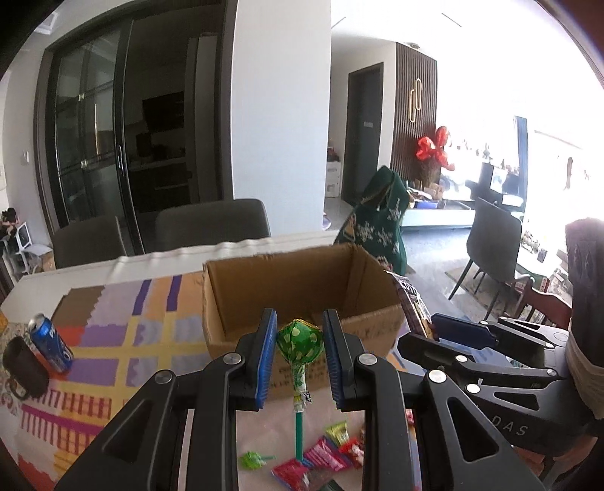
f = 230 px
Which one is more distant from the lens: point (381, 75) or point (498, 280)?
Point (381, 75)
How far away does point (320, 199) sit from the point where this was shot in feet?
4.9ft
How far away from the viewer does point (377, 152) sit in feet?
8.6ft
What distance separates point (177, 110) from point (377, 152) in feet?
9.1ft
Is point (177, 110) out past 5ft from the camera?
Yes
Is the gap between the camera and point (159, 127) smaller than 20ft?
Yes
